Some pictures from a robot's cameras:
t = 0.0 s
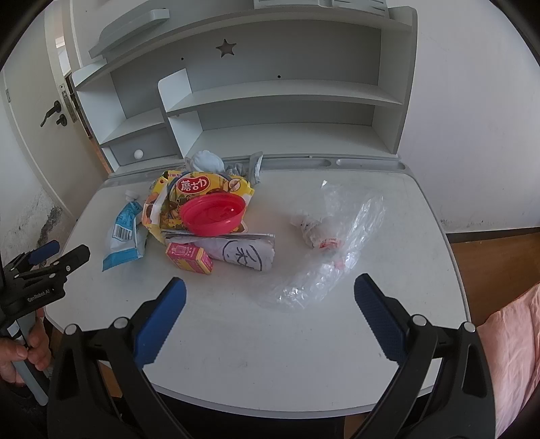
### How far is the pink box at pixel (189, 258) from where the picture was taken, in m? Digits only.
0.231

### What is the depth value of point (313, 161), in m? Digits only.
0.389

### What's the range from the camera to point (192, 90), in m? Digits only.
0.435

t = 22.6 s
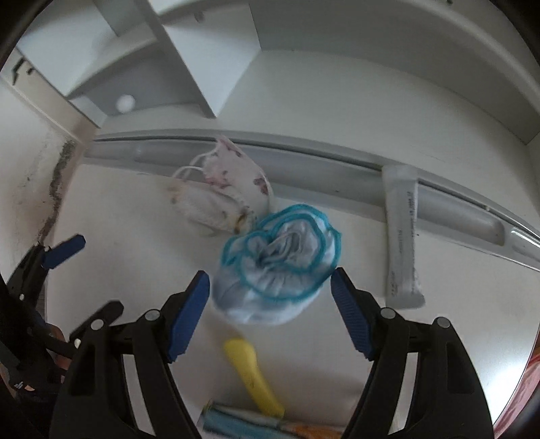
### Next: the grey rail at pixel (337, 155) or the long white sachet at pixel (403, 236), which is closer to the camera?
long white sachet

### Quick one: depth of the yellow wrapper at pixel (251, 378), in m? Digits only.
0.116

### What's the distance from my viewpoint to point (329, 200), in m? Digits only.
0.150

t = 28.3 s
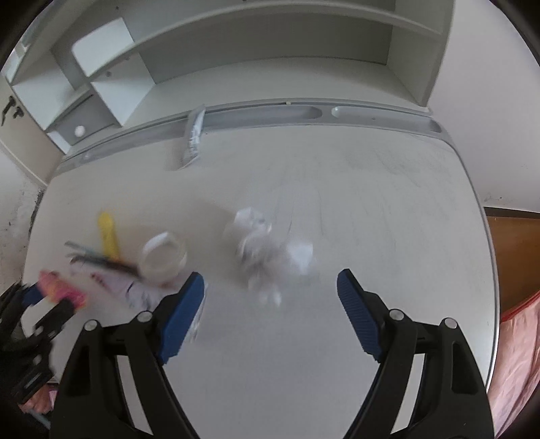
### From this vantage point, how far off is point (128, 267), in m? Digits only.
0.128

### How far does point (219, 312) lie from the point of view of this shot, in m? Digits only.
0.139

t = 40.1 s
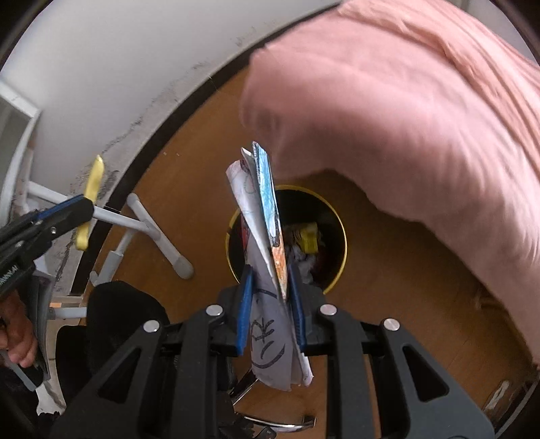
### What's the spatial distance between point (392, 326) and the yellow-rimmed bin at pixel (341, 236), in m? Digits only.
0.340

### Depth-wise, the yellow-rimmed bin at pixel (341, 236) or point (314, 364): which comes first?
yellow-rimmed bin at pixel (341, 236)

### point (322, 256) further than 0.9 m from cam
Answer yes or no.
no

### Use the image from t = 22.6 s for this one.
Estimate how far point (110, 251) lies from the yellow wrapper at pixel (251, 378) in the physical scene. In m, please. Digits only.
0.189

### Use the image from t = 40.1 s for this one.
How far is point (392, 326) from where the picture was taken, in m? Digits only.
0.063

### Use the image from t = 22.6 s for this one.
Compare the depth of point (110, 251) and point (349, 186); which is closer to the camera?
point (349, 186)

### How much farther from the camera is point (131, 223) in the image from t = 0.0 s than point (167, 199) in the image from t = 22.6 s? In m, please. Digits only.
0.095

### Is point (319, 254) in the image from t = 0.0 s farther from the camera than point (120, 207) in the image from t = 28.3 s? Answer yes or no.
yes

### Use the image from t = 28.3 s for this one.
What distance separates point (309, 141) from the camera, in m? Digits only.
0.192

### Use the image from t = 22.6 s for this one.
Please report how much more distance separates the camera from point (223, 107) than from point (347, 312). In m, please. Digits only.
0.101

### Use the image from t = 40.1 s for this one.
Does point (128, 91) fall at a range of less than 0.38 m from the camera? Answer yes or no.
no

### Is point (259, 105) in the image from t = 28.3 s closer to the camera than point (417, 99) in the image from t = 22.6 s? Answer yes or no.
no

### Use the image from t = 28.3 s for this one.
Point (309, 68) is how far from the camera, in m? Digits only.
0.260

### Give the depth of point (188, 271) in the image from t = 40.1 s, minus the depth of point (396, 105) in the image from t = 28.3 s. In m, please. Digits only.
0.451

